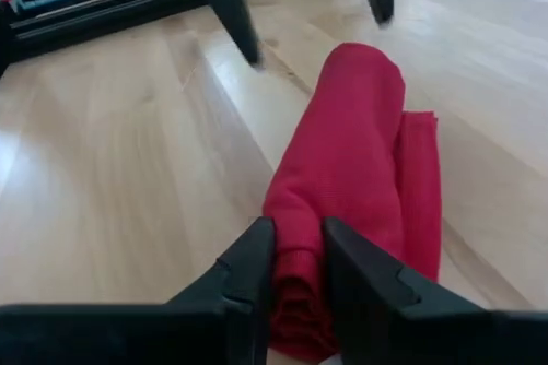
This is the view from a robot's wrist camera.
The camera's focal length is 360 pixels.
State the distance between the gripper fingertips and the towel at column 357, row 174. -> 1.0 inches
